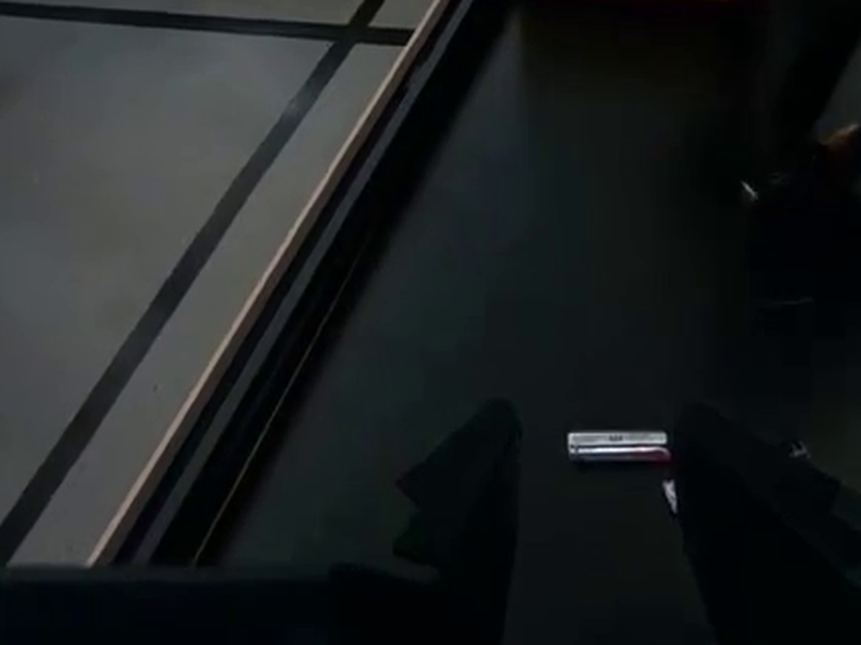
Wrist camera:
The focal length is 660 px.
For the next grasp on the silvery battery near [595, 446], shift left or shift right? Going by the photo, right.
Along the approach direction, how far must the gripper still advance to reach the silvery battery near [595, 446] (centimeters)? I'd say 8.5 cm.
